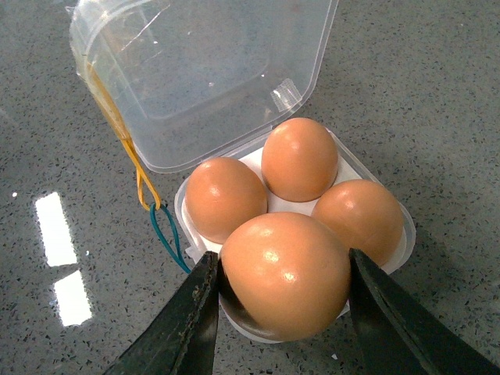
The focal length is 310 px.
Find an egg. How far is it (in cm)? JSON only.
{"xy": [226, 195], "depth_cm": 14.6}
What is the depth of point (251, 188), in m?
0.15
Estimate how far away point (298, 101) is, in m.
0.18
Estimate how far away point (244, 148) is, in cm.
18.4
